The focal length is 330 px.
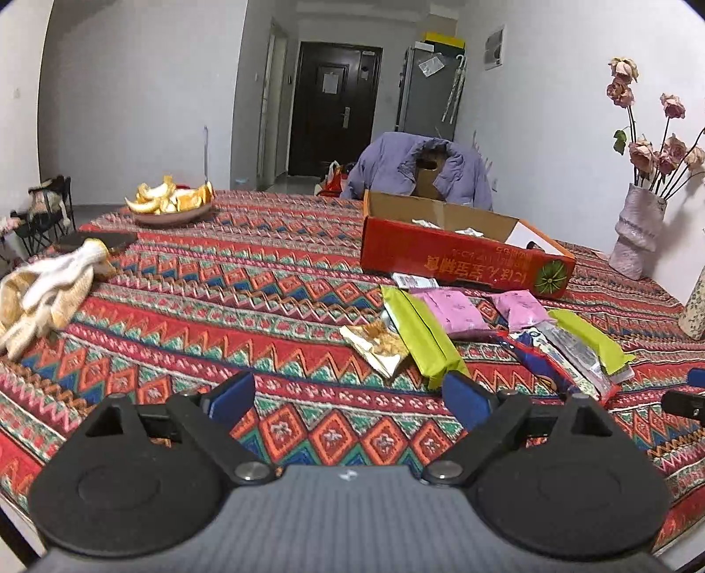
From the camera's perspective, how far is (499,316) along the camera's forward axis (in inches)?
15.21

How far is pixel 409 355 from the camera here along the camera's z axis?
11.90 inches

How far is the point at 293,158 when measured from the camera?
14.995ft

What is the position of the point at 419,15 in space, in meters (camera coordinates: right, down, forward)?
(0.910, -3.665, 3.114)

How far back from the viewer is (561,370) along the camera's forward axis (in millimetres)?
260

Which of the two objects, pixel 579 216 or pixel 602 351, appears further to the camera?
pixel 579 216

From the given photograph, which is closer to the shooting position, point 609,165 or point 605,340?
point 605,340

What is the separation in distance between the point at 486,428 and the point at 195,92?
3.090 metres

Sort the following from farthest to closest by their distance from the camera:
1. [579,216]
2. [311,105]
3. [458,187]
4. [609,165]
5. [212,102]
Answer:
[311,105] > [212,102] > [458,187] > [579,216] > [609,165]

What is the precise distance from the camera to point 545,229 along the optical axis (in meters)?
1.289

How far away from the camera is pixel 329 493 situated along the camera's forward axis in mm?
53

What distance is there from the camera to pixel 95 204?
2.691 metres

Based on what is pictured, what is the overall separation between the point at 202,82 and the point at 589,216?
113.73 inches

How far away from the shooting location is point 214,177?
103.28 inches

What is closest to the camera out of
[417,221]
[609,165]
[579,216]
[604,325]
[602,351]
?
[602,351]

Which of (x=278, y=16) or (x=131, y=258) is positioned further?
(x=278, y=16)

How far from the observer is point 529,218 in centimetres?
143.2

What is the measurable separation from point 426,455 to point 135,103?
11.254 ft

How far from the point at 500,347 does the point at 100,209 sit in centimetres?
372.0

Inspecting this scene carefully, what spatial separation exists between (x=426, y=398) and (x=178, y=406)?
21.2 cm

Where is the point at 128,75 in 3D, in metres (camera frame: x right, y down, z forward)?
(-2.087, -2.055, 2.040)

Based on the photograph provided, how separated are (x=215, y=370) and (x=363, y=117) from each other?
15.707 feet

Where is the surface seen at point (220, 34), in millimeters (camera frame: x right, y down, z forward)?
(-1083, -2165, 1955)
